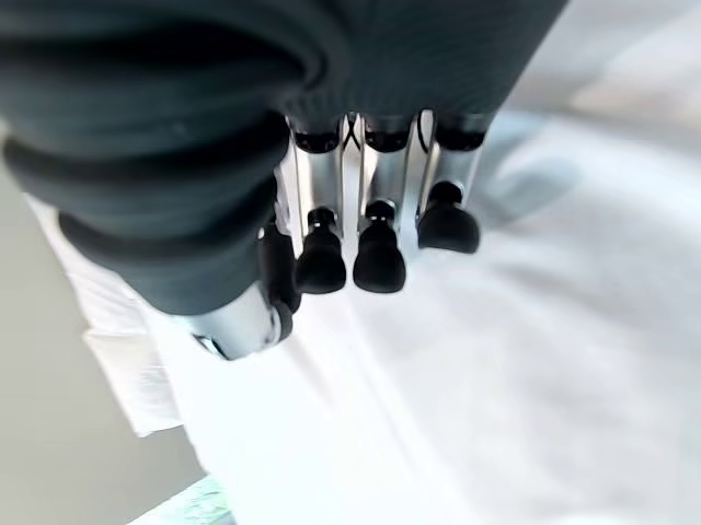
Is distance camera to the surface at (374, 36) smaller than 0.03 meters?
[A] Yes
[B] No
[B] No
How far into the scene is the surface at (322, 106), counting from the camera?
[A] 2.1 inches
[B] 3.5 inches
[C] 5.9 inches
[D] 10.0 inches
[B] 3.5 inches
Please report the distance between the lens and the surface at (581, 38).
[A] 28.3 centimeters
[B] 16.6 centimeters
[B] 16.6 centimeters
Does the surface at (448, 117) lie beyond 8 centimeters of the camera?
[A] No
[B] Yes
[B] Yes
